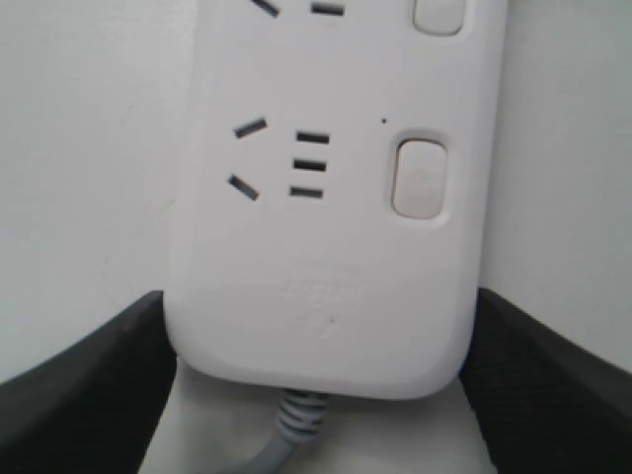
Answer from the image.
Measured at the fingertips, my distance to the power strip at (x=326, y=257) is 27 mm.
